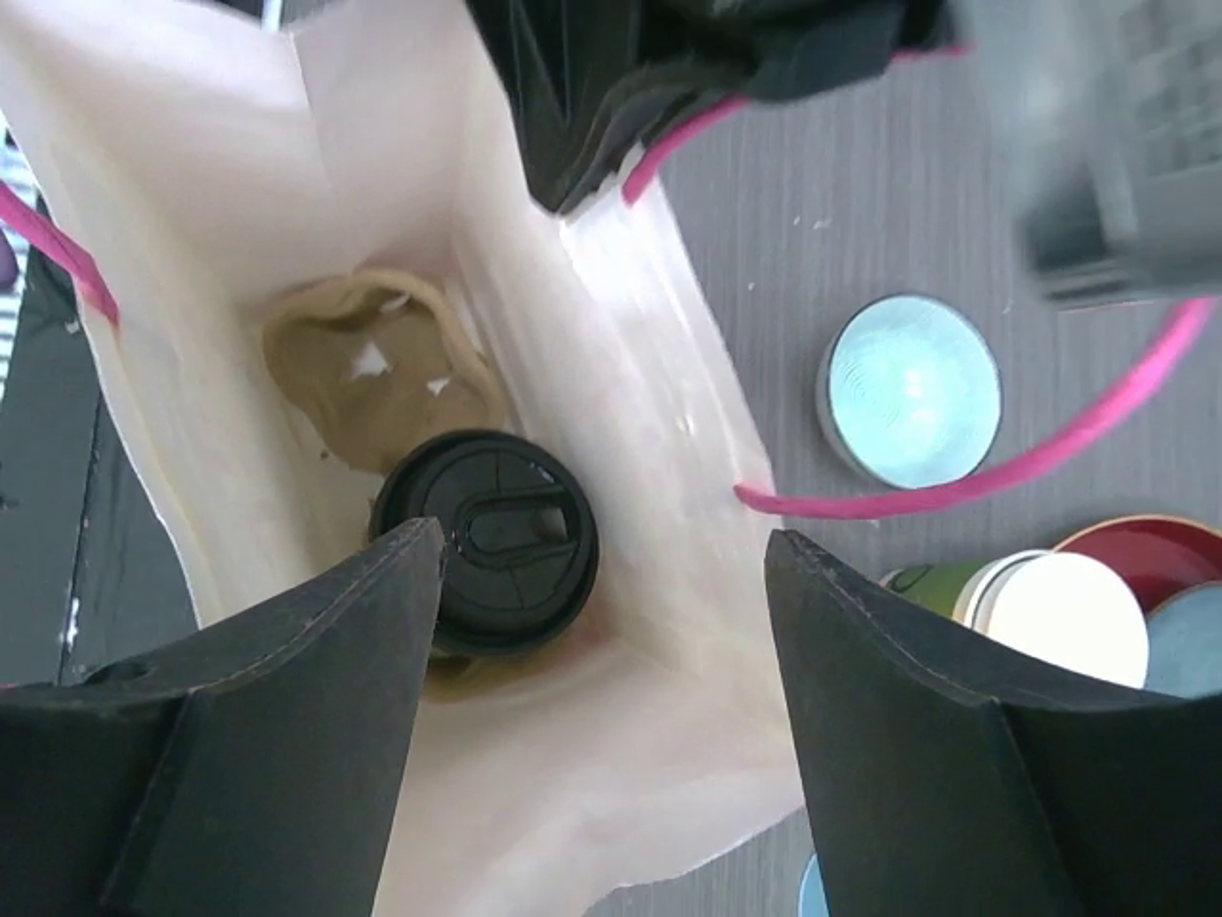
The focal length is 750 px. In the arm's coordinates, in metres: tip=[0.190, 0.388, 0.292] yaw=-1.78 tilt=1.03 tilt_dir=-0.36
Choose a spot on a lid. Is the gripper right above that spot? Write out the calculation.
Lid: at (516, 516)
Spot straight below the gripper: (516, 554)
Gap right in the picture ≈ 0.000 m
Gap up in the picture ≈ 0.014 m
Picture right, in the arm's axes = (cos(yaw), sin(yaw)) = (cos(-1.78), sin(-1.78)) = (-0.208, -0.978)
Picture up, in the arm's axes = (-sin(yaw), cos(yaw)) = (0.978, -0.208)
Move = gap right × picture right + gap up × picture up = 0.000 × (-0.208, -0.978) + 0.014 × (0.978, -0.208) = (0.014, -0.003) m
Target = tip + move = (0.190, 0.388) + (0.014, -0.003) = (0.204, 0.385) m
Distance to move = √(0.014² + (-0.003)²) = 0.014 m
Lined up (within 0.02 m)? 0.014 < 0.02, so yes
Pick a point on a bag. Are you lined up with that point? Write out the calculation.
Bag: at (231, 163)
Spot straight below the gripper: (516, 554)
Gap right in the picture ≈ -0.099 m
Gap up in the picture ≈ 0.121 m
Picture right, in the arm's axes = (cos(yaw), sin(yaw)) = (cos(-1.78), sin(-1.78)) = (-0.208, -0.978)
Picture up, in the arm's axes = (-sin(yaw), cos(yaw)) = (0.978, -0.208)
Move = gap right × picture right + gap up × picture up = -0.099 × (-0.208, -0.978) + 0.121 × (0.978, -0.208) = (0.139, 0.072) m
Target = tip + move = (0.190, 0.388) + (0.139, 0.072) = (0.329, 0.460) m
Distance to move = √(0.139² + 0.072²) = 0.157 m
Lined up (within 0.02 m)? 0.157 ≥ 0.02, so no
